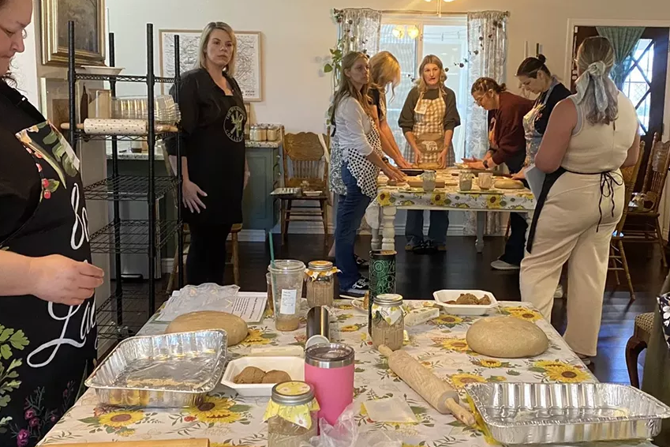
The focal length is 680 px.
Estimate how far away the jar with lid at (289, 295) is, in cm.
157.7
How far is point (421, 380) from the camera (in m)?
1.194
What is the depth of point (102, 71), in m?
2.934
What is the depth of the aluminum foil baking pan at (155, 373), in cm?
124.8
